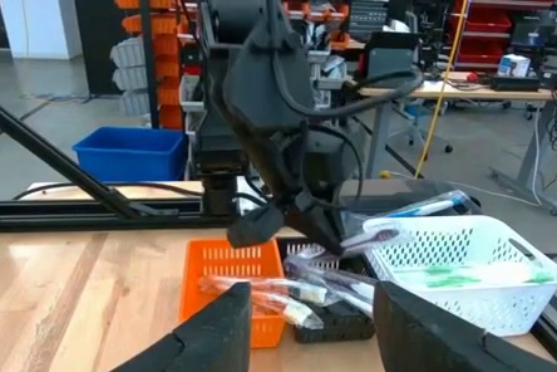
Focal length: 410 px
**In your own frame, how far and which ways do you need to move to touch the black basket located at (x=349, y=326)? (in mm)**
71 mm right; 191 mm down; 268 mm forward.

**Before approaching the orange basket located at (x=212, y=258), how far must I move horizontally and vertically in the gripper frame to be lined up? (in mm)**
88 mm left; 165 mm down.

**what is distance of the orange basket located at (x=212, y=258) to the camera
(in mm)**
527 mm.

